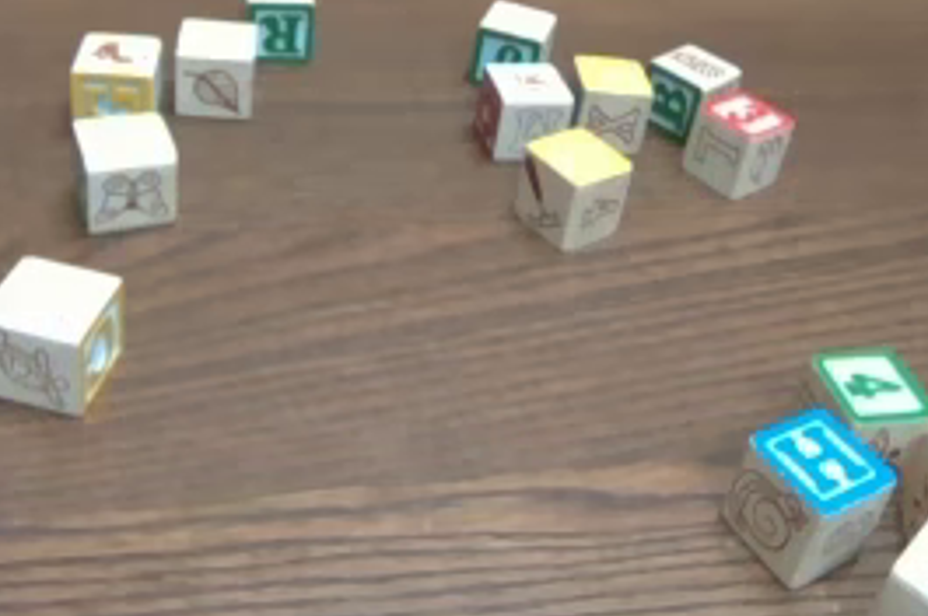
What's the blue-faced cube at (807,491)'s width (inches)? 1.6 inches
